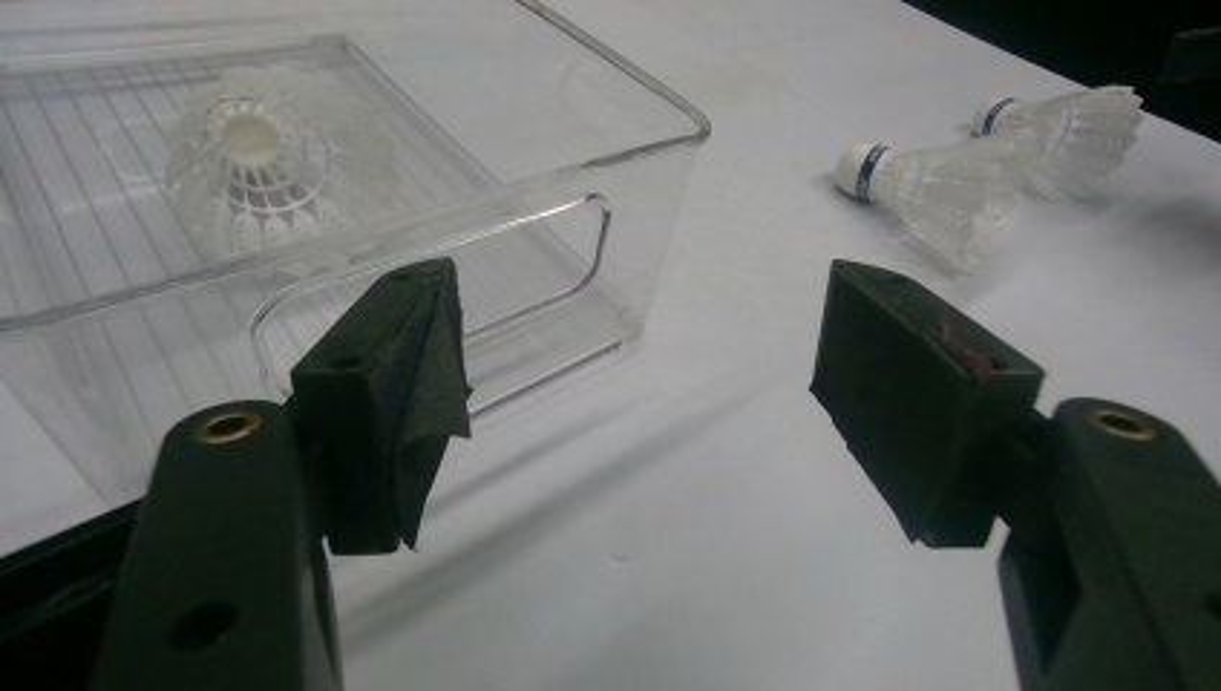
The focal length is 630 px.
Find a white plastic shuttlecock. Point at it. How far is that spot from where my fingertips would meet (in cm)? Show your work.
Where the fingertips would meet: pixel (638, 319), depth ≈ 10.8 cm
White plastic shuttlecock: pixel (1075, 128), depth ≈ 34.5 cm
Forward = object depth − fingertip depth = 34.5 − 10.8 = 23.7 cm
Right of the fingertips ≈ 25.4 cm
Down from the fingertips ≈ -11.7 cm
Total distance = √(forward² + right² + down²) = √(23.7² + 25.4² + (-11.7)²) = 36.7 cm
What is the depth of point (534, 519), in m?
0.16
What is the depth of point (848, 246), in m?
0.28
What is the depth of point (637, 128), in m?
0.18
